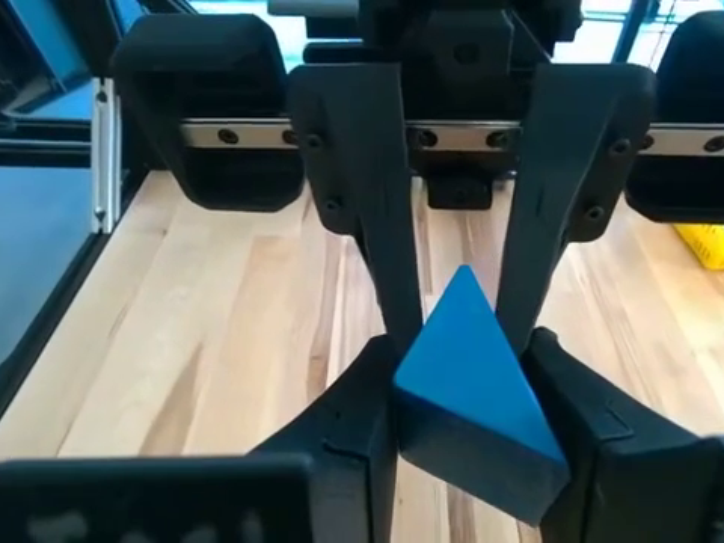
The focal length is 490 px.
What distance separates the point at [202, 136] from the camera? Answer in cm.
15.5
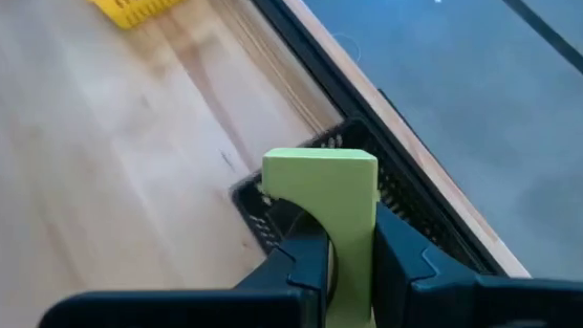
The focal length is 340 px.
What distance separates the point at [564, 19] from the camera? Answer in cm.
140.6
